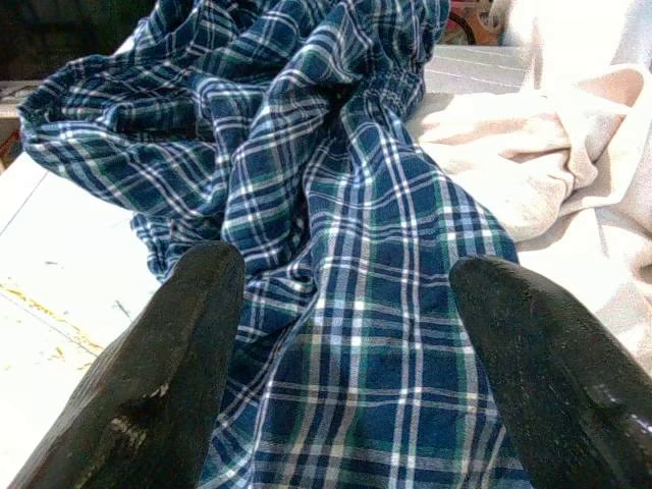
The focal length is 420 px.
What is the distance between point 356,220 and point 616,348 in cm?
11.5

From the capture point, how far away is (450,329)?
145mm

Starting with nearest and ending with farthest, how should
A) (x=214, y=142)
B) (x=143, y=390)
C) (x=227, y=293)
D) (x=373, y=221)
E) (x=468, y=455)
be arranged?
(x=143, y=390), (x=227, y=293), (x=468, y=455), (x=373, y=221), (x=214, y=142)

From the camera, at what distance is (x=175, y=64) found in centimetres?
22.8

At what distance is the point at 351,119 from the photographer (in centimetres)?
20.3

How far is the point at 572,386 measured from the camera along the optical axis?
0.204ft

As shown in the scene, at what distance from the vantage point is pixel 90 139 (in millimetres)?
178

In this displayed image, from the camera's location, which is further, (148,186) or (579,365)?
(148,186)

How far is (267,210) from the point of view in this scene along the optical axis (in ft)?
0.597

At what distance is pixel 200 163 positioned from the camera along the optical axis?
0.195 m

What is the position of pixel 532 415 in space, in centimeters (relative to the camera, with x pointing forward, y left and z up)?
(7.3, -3.5, -2.9)

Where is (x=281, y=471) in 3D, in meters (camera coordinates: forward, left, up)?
(0.121, 0.014, -0.065)

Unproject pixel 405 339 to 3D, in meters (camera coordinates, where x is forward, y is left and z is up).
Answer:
(0.136, -0.024, -0.030)

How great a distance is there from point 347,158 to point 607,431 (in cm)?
15.9

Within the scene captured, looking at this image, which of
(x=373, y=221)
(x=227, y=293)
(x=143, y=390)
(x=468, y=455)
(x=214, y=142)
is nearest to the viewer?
(x=143, y=390)

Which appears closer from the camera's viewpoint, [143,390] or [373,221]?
[143,390]

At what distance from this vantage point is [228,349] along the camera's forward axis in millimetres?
92

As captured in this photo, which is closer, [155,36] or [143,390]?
[143,390]

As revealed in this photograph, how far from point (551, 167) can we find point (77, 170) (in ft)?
0.697

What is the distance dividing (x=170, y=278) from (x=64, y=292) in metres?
0.165

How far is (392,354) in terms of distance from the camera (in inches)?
5.21

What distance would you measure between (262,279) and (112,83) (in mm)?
130
